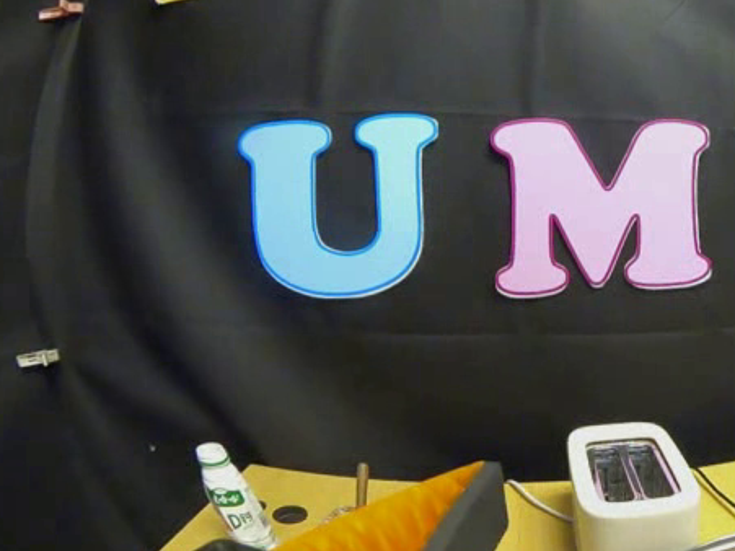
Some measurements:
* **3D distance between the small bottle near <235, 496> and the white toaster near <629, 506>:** 442 millimeters
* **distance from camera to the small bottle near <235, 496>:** 574 millimeters
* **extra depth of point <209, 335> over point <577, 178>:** 165 millimeters
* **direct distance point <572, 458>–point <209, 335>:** 650 millimeters
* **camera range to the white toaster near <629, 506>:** 397 millimeters
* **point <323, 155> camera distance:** 828 millimeters
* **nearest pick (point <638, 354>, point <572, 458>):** Point <572, 458>
